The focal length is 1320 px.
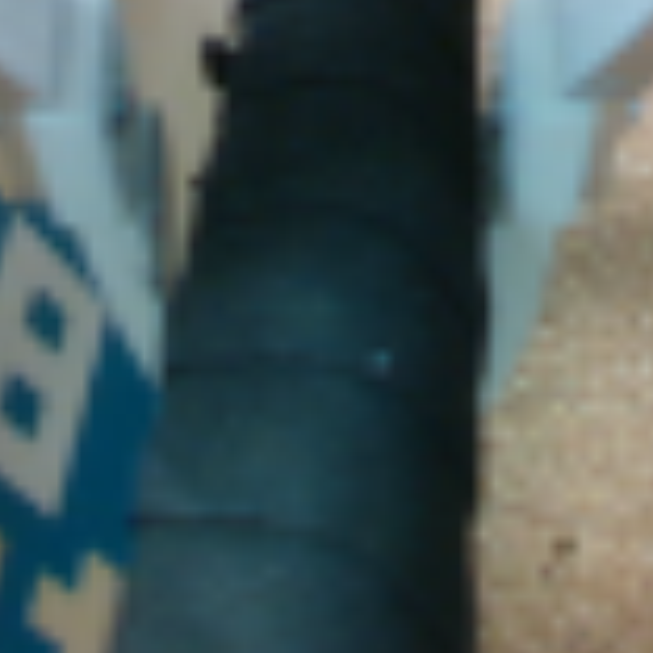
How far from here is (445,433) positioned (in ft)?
0.374

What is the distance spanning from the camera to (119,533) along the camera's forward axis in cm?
20.2

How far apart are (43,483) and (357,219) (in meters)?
0.085

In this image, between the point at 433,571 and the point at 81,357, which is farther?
the point at 81,357

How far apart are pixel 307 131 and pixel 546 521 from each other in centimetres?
16.1

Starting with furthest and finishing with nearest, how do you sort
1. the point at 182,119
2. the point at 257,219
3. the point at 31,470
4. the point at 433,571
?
the point at 182,119 > the point at 31,470 > the point at 257,219 > the point at 433,571

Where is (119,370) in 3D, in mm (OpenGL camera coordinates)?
(-33, -7, -213)

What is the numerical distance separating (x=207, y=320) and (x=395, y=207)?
0.83 inches

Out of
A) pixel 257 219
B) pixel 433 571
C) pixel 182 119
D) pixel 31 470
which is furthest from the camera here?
pixel 182 119

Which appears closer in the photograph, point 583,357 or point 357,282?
point 357,282

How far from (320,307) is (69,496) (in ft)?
0.291

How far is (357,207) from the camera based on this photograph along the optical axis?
125 millimetres

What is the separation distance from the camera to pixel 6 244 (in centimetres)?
19.5

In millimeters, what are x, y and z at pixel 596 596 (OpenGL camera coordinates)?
(53, -53, -259)

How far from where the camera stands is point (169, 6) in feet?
0.852

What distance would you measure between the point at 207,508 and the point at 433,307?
1.13 inches

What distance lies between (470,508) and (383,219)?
0.093ft

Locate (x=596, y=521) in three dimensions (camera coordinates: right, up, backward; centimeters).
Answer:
(5.5, -4.0, -26.9)

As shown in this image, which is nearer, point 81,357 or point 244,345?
point 244,345

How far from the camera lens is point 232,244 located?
0.414ft

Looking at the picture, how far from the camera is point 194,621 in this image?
0.103 metres

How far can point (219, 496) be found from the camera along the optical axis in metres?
0.108

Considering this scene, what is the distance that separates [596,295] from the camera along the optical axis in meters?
0.303
